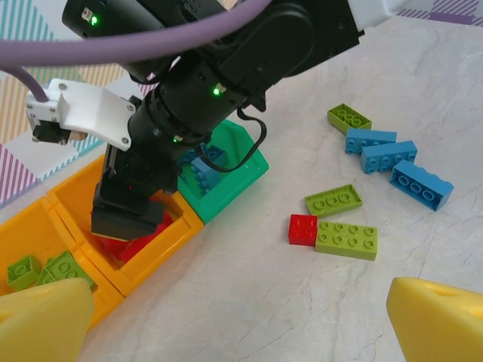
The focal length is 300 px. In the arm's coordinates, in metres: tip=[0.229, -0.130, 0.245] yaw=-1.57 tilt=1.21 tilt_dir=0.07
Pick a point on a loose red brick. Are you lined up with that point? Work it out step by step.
Loose red brick: at (303, 228)
Where the gripper would land if it went straight down: below the picture
Gap right in the picture ≈ 0.035 m
Gap up in the picture ≈ 0.158 m
Picture right, in the arm's axes = (cos(yaw), sin(yaw)) = (cos(-1.57), sin(-1.57)) = (0.001, -1.000)
Picture up, in the arm's axes = (-sin(yaw), cos(yaw)) = (1.000, 0.001)
Move = gap right · picture right + gap up · picture up = 0.035 · (0.001, -1.000) + 0.158 · (1.000, 0.001) = (0.158, -0.035) m
New position = tip + move = (0.229, -0.130) + (0.158, -0.035) = (0.387, -0.165) m
Length of the move = √(0.158² + (-0.035)²) = 0.162 m
Lined up (within 0.02 m)? 0.162 ≥ 0.02, so no
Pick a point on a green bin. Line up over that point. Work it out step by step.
Green bin: at (241, 177)
Where the gripper would land if it went straight down: below the picture
Gap right in the picture ≈ -0.032 m
Gap up in the picture ≈ 0.235 m
Picture right, in the arm's axes = (cos(yaw), sin(yaw)) = (cos(-1.57), sin(-1.57)) = (0.001, -1.000)
Picture up, in the arm's axes = (-sin(yaw), cos(yaw)) = (1.000, 0.001)
Move = gap right · picture right + gap up · picture up = -0.032 · (0.001, -1.000) + 0.235 · (1.000, 0.001) = (0.235, 0.032) m
New position = tip + move = (0.229, -0.130) + (0.235, 0.032) = (0.464, -0.098) m
Length of the move = √(0.235² + 0.032²) = 0.237 m
Lined up before moving (within 0.02 m)? 0.237 ≥ 0.02, so no
